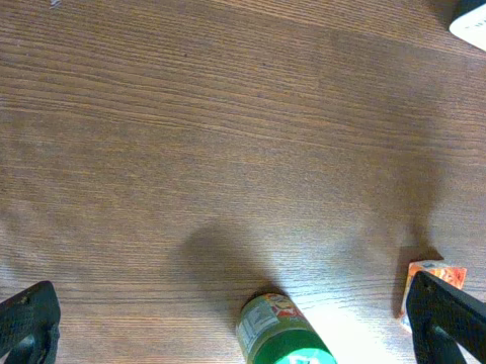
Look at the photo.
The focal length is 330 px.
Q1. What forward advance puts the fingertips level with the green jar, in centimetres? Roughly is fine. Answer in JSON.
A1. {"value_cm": 11}

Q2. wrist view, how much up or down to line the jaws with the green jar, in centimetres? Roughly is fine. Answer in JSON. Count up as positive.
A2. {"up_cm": -15}

